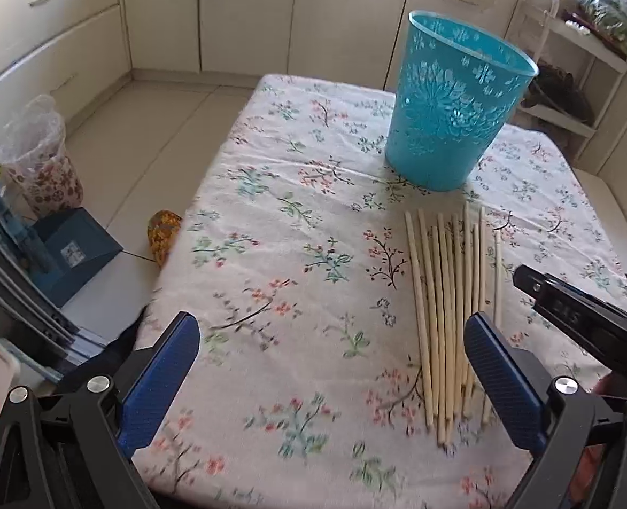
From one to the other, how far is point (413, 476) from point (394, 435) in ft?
0.11

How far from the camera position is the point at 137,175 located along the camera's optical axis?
0.87 meters

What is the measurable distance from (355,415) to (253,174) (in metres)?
0.23

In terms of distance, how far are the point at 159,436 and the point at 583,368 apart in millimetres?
337

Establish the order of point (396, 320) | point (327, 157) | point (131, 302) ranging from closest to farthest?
point (396, 320), point (327, 157), point (131, 302)

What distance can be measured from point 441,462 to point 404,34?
1135mm

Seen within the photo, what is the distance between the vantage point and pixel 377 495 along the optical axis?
0.16 meters

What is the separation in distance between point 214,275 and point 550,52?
3.934 ft

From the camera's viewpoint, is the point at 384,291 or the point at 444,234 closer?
the point at 384,291

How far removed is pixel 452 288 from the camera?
255 millimetres

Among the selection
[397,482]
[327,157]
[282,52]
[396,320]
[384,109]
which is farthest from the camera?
[282,52]

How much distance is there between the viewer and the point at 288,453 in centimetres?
17.1

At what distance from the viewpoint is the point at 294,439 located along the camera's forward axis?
17.7cm

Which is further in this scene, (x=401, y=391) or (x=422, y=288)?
(x=422, y=288)

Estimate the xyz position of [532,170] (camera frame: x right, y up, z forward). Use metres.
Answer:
(0.305, 0.112, 0.375)

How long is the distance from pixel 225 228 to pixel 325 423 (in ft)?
0.55

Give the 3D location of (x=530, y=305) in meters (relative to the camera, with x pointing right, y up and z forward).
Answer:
(0.196, -0.051, 0.251)

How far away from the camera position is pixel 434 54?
216 mm

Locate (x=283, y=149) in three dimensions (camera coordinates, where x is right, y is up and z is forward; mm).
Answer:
(-32, 109, 331)

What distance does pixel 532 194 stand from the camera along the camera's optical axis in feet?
1.13

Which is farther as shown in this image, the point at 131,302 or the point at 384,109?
the point at 131,302

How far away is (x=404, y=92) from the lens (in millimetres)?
270

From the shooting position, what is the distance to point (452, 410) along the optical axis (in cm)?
19.2
